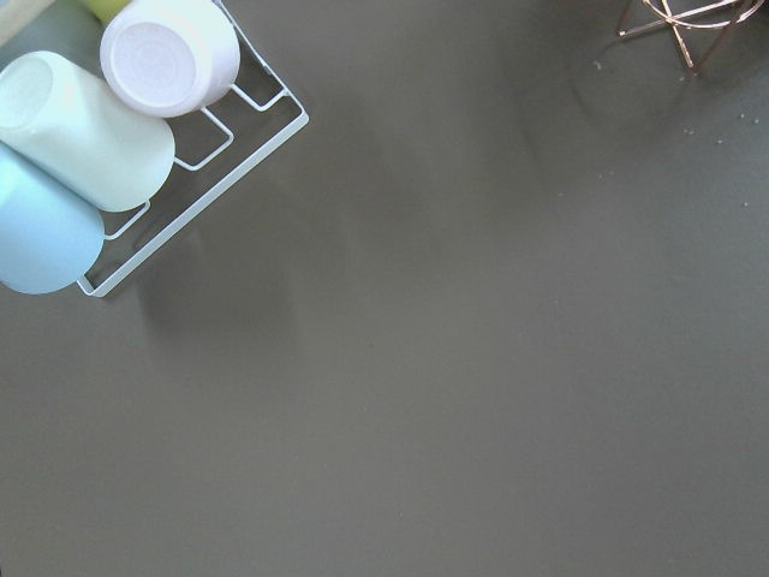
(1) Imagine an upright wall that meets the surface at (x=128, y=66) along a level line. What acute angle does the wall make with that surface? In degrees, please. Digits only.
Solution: 53
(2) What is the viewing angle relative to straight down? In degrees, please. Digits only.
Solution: 12
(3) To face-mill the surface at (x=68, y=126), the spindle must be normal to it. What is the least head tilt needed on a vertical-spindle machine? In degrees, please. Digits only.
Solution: 65
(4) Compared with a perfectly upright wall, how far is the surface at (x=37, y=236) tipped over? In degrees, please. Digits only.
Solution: 11
